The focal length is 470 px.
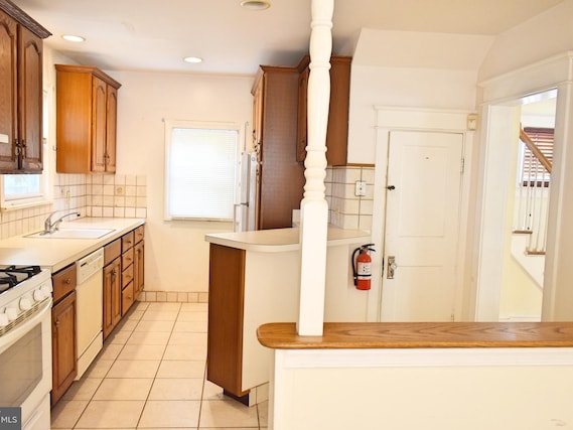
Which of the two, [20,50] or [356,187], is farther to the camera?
[356,187]

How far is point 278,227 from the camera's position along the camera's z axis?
4.02 metres

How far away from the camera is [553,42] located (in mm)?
2639

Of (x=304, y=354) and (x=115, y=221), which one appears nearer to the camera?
(x=304, y=354)

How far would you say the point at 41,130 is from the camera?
2.98 meters

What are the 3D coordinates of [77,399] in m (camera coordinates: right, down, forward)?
(-1.29, 1.13, 2.85)

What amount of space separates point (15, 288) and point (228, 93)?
11.1 ft

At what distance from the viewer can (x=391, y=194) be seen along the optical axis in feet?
11.5

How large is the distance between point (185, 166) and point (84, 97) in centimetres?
126

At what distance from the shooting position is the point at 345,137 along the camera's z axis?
3452 millimetres

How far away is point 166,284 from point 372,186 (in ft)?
8.82

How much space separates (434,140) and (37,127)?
8.90 ft

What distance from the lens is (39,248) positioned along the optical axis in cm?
292

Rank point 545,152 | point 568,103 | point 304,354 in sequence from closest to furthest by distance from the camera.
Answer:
point 304,354 → point 568,103 → point 545,152

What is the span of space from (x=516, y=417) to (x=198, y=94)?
4.15 meters

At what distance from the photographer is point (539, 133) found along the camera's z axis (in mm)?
5546

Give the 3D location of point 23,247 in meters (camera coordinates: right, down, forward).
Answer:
(-1.68, 0.21, 2.96)

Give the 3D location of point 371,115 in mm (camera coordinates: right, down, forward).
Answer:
(615, -726, 3440)

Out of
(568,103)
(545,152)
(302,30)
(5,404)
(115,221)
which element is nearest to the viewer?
(5,404)

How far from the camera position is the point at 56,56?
4.05 metres

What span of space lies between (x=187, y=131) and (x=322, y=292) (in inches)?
146

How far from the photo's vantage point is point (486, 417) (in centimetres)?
170
